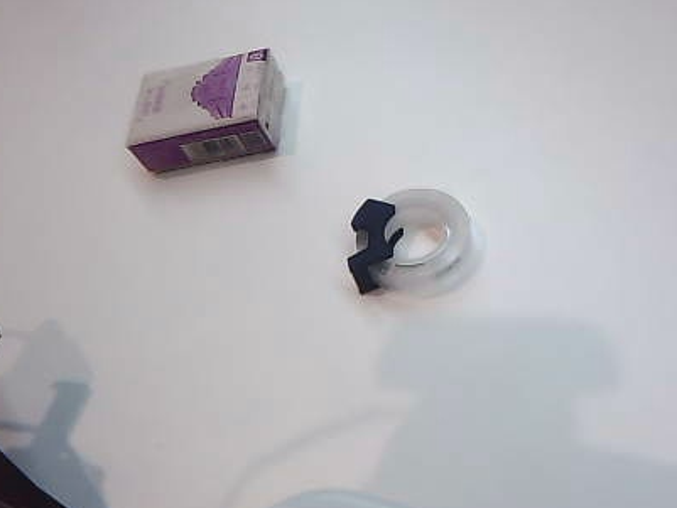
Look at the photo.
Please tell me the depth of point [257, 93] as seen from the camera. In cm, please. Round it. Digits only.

39

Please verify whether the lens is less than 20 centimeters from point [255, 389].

no

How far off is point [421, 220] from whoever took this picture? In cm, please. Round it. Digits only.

33

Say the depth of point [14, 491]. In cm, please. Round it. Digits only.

28

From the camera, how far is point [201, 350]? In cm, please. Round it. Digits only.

34

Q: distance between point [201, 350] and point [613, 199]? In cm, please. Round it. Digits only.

19

